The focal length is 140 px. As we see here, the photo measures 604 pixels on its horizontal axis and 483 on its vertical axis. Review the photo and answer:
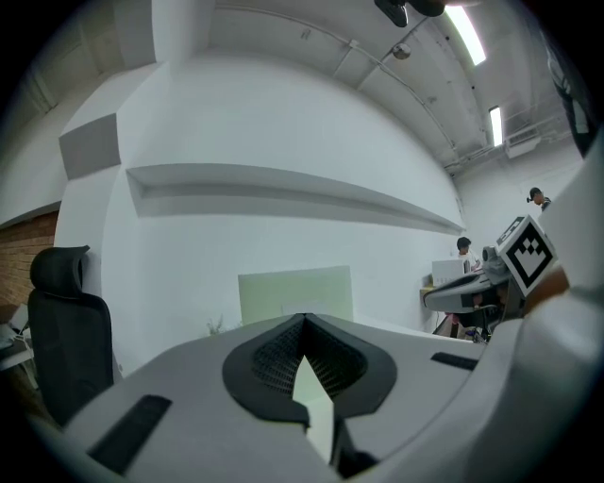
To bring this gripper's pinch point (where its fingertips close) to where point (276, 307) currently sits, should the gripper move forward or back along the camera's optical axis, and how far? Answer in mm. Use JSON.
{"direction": "forward", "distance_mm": 132}

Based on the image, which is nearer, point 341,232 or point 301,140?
point 301,140

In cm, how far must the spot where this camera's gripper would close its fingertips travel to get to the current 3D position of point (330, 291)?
19.3

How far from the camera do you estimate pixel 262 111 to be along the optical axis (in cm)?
54.7

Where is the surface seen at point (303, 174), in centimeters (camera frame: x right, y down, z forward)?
(0.4, -29.3, 59.4)

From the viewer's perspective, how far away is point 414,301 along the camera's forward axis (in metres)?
1.042

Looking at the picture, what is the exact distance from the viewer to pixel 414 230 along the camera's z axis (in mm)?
1215

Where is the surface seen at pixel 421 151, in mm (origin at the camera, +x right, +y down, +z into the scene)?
(1670, -1266, 1455)

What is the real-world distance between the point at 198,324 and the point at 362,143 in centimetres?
133.6

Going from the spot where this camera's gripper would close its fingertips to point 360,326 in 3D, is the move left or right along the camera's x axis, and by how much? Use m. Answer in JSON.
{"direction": "right", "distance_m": 0.032}

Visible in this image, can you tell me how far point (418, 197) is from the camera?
1.037 meters

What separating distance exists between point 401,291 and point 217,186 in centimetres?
140.6

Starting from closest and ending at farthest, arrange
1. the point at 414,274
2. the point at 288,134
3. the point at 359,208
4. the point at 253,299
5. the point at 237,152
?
the point at 253,299
the point at 237,152
the point at 288,134
the point at 359,208
the point at 414,274

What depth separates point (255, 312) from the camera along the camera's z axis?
23.0cm

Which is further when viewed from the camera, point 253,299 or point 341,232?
point 341,232

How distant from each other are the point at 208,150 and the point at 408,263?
1522 mm

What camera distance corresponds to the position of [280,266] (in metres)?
0.637

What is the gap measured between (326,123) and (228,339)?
1.006 meters

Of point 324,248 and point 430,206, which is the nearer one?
point 324,248

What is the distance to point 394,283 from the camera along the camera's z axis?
939mm

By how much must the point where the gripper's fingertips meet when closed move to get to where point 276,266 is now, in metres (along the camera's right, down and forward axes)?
(-0.126, 0.060, 0.518)

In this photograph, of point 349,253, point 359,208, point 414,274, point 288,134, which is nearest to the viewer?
point 288,134

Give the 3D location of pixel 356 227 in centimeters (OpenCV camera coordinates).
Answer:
(34.1, -8.5, 86.7)

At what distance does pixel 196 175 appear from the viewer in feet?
1.581

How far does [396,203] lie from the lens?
3.145ft

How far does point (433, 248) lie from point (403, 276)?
35.39 inches

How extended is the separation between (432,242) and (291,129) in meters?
1.924
